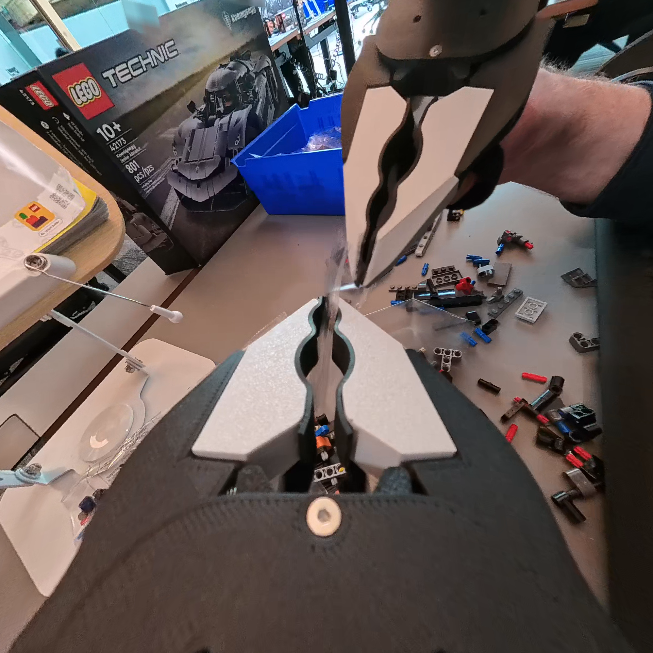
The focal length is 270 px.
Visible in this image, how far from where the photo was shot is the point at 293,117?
20.55 inches

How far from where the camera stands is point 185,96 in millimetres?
391

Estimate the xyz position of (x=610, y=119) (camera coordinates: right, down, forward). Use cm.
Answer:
(18.2, -13.2, 17.5)

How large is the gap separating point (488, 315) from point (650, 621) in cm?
19.9

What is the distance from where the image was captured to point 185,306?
0.410 meters

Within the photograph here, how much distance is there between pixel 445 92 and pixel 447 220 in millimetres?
234

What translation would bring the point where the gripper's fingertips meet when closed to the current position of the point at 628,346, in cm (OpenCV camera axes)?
(21.1, 3.0, 4.0)

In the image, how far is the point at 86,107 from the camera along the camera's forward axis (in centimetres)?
30.5

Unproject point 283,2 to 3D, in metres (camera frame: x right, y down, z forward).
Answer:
(-0.346, -2.606, 2.206)

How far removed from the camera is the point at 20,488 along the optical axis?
11.53 inches

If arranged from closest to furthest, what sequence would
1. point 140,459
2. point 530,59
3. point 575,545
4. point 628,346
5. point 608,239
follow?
1. point 140,459
2. point 530,59
3. point 575,545
4. point 628,346
5. point 608,239

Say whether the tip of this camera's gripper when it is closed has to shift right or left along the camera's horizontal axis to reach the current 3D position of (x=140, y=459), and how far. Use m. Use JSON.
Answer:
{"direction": "left", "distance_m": 0.042}

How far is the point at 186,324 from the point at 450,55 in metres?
0.383

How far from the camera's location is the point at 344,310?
0.118 meters

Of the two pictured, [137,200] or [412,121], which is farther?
[137,200]

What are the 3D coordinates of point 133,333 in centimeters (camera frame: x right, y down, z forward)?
(-28.8, 1.0, 41.0)

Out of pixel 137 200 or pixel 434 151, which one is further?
pixel 137 200

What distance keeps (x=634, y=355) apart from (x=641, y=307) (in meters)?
0.042

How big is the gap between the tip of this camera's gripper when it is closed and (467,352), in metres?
0.162

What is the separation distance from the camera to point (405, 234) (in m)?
0.134

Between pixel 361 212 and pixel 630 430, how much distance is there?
0.208 metres

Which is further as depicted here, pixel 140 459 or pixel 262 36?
pixel 262 36

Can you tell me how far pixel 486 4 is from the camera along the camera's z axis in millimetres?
123

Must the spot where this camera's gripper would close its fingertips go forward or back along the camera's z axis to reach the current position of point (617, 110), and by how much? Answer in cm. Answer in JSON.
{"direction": "forward", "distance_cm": 2.2}

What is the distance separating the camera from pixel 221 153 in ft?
1.493

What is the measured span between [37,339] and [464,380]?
4.414ft

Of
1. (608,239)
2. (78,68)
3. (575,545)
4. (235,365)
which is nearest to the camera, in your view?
(235,365)
